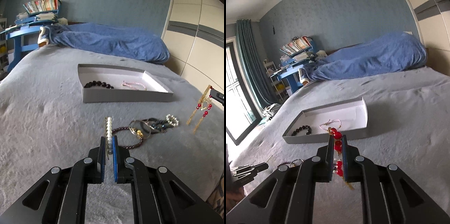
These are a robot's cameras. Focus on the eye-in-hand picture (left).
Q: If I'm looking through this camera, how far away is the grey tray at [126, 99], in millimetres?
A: 260
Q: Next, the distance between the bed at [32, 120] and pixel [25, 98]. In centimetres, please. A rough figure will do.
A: 9
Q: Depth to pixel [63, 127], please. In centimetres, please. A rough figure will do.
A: 17
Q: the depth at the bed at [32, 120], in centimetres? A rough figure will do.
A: 16
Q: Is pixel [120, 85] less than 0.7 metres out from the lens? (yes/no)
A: Yes.
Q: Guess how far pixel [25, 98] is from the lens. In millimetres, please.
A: 193
